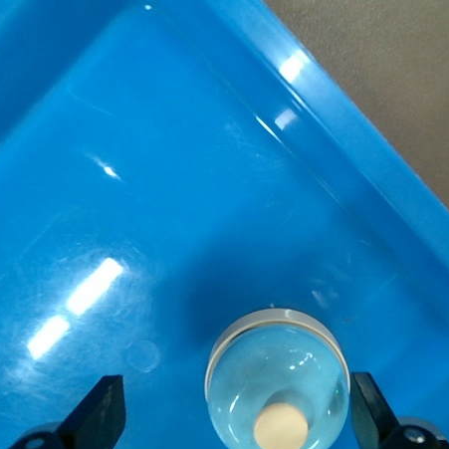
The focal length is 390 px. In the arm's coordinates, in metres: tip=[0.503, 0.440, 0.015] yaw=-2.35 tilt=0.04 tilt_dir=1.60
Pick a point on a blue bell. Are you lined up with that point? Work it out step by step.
Blue bell: at (278, 386)
Going straight down, the gripper lands at: (236, 380)
Gap right in the picture ≈ 0.017 m
Gap up in the picture ≈ 0.007 m
Picture right, in the arm's axes = (cos(yaw), sin(yaw)) = (cos(-2.35), sin(-2.35)) = (-0.703, -0.711)
Picture up, in the arm's axes = (-sin(yaw), cos(yaw)) = (0.711, -0.703)
Move = gap right × picture right + gap up × picture up = 0.017 × (-0.703, -0.711) + 0.007 × (0.711, -0.703) = (-0.007, -0.017) m
Target = tip + move = (0.503, 0.440) + (-0.007, -0.017) = (0.496, 0.423) m
Distance to move = √((-0.007)² + (-0.017)²) = 0.018 m
Lined up (within 0.02 m)? 0.018 < 0.02, so yes
